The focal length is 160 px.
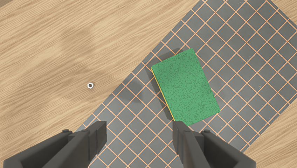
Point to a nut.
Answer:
(89, 85)

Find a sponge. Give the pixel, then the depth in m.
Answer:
[185, 88], 0.249 m

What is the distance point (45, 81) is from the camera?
0.291 m

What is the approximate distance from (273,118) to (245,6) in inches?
8.26

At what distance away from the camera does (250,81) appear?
289mm

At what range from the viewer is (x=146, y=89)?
0.950ft

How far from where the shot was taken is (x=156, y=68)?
0.249 meters

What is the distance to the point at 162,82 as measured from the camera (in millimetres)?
249

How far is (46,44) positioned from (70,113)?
13.4 centimetres

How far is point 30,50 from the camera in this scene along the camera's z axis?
290 mm

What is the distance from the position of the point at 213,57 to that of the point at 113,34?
0.186 meters

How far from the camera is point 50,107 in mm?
292

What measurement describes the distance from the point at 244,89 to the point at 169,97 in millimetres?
147

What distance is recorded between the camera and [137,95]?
0.290m

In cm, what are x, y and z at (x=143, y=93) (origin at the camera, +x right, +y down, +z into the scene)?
(-0.9, 1.6, 29.0)

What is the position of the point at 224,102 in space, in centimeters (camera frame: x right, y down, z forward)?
(13.9, 3.5, 29.0)
